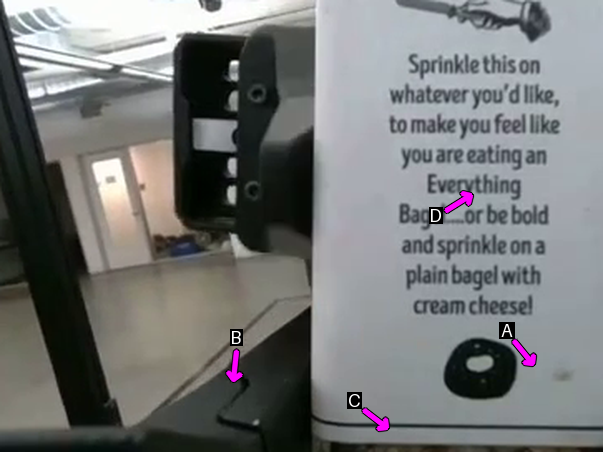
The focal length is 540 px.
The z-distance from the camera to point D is 68 mm.
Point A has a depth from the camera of 66 mm.
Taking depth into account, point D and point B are 39 mm apart.
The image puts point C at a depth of 71 mm.
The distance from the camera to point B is 72 mm.
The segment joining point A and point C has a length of 21 mm.
